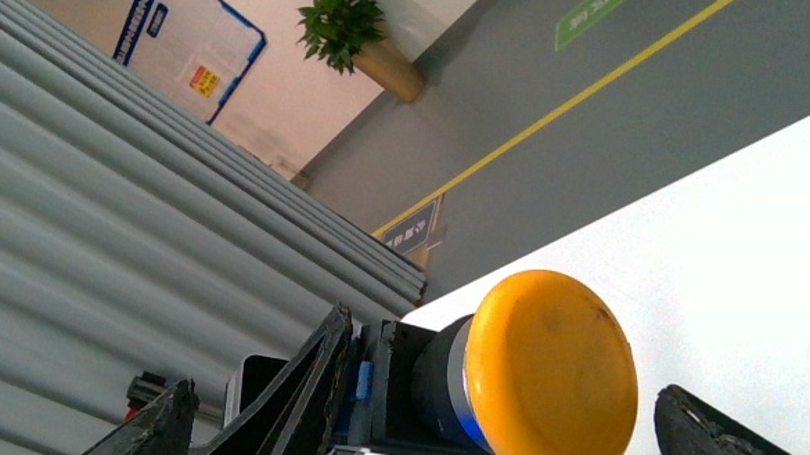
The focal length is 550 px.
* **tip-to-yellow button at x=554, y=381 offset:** Right by 2.3 centimeters, then up by 1.0 centimeters, then back by 0.6 centimeters
